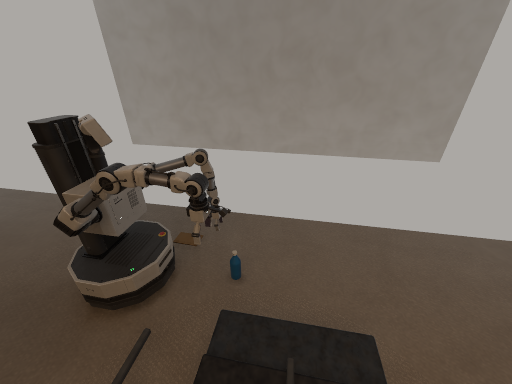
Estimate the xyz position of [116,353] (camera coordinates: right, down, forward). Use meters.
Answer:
(-0.689, 0.798, 1.080)

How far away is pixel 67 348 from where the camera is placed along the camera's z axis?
109.9 cm

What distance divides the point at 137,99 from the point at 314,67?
2.891 metres

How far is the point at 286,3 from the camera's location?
9.021 feet

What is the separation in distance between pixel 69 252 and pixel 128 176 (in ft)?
4.800

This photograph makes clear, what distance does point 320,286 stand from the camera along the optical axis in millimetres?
1415

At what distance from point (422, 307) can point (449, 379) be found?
14.18 inches

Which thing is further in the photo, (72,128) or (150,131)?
(150,131)

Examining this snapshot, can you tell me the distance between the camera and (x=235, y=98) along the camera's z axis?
3404mm

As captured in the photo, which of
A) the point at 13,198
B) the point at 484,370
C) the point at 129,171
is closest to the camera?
the point at 129,171

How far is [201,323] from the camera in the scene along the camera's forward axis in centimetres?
120.8

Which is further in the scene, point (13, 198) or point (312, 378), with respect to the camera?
point (13, 198)

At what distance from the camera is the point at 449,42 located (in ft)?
8.714

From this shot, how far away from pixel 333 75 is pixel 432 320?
2.952 m

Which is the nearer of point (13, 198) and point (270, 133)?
point (13, 198)

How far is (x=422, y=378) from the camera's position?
99.4 cm

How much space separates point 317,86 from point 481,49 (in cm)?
191.5

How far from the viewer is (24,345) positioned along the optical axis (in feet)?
3.644

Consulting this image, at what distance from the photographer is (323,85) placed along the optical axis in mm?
3109

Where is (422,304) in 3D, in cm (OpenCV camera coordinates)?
(99.6, 67.3, 130.7)

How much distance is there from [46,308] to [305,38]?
3.669m

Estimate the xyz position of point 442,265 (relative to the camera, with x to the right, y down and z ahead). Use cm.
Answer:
(133.8, 52.7, 156.9)

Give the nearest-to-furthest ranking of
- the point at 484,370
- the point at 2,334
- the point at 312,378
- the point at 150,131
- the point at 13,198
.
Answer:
the point at 312,378
the point at 484,370
the point at 2,334
the point at 13,198
the point at 150,131
